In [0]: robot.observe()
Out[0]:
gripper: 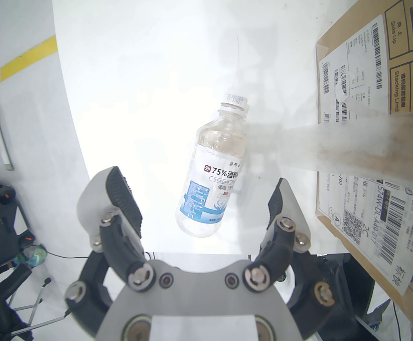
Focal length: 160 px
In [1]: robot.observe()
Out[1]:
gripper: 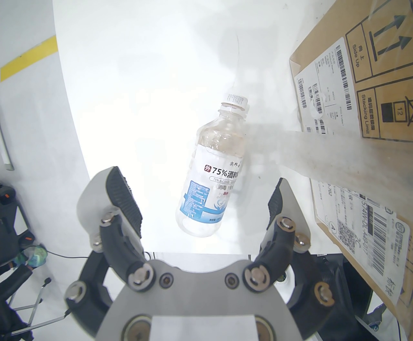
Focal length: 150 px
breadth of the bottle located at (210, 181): 2.3in
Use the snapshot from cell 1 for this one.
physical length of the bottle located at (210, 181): 6.9in
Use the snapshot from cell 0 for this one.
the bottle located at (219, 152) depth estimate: 6.6in
